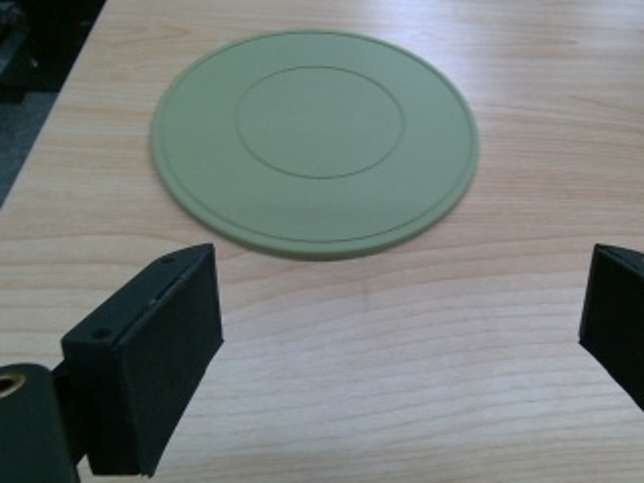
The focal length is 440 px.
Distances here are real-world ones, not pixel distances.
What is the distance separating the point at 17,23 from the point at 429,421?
1597 mm

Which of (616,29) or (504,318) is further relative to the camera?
(616,29)

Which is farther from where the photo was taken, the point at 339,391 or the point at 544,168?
the point at 544,168

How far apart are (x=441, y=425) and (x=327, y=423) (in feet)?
0.12

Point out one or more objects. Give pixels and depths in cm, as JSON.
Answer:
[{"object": "mat", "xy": [312, 135], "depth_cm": 21.1}]

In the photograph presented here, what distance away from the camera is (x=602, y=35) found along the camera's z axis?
0.915ft

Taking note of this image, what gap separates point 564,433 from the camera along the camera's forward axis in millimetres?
139

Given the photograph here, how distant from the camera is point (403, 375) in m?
0.15

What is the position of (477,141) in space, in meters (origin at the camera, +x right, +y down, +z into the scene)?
(0.078, -0.050, 0.212)

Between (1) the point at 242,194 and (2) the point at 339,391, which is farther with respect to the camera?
(1) the point at 242,194

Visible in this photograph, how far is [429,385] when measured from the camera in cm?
14.9

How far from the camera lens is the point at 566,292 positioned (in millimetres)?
169

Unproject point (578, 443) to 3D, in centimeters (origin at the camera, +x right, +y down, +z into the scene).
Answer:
(8.6, 6.8, 13.8)

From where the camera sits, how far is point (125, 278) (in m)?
0.17

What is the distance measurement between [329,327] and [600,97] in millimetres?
212

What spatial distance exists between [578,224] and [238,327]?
154mm

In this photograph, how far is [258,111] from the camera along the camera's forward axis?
0.723 feet

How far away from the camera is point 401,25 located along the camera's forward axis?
0.907 ft
